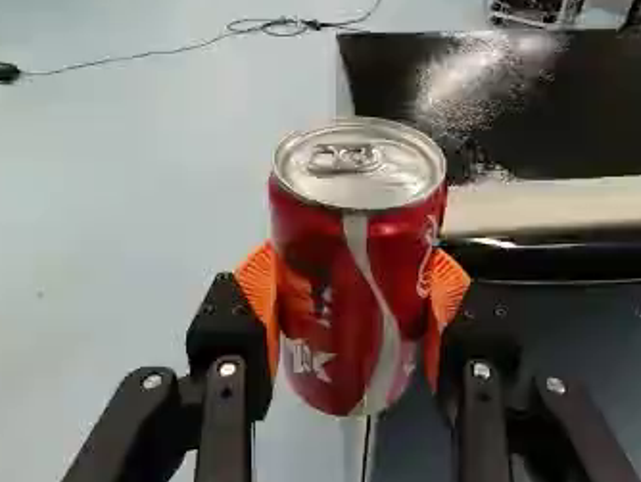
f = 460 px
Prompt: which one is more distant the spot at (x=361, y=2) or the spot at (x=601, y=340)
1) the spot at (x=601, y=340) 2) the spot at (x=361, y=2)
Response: 2

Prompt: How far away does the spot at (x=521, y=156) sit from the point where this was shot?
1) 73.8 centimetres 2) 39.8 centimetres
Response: 2

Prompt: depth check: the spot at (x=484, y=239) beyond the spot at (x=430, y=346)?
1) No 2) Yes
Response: 2

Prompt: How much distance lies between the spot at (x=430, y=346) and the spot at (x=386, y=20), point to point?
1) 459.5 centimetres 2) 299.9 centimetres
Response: 2

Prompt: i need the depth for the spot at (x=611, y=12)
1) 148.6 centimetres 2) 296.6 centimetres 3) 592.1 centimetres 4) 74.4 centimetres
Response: 2

